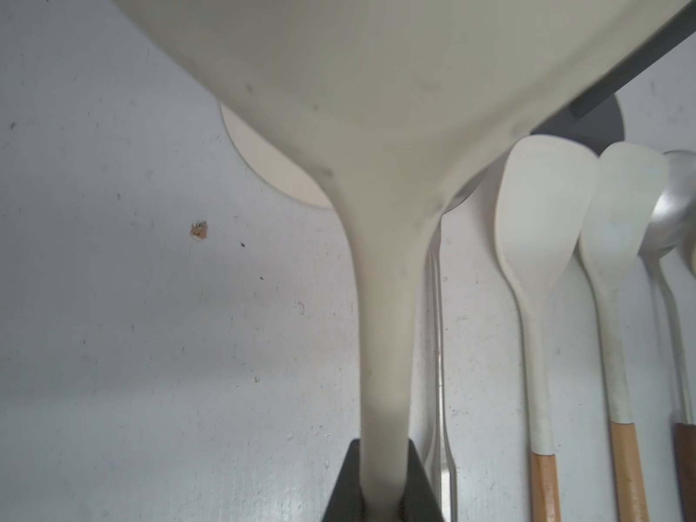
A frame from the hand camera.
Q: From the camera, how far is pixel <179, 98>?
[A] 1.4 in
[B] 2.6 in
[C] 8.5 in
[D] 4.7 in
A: [C]
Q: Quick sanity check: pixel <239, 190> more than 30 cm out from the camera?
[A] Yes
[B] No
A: [B]
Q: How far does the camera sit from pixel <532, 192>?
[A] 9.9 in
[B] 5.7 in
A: [A]
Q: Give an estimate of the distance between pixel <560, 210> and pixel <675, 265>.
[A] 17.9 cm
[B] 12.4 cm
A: [A]
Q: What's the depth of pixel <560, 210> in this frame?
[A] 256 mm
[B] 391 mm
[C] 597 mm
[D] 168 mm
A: [A]
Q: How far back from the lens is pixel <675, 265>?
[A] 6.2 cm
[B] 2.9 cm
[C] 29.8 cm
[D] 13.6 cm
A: [C]
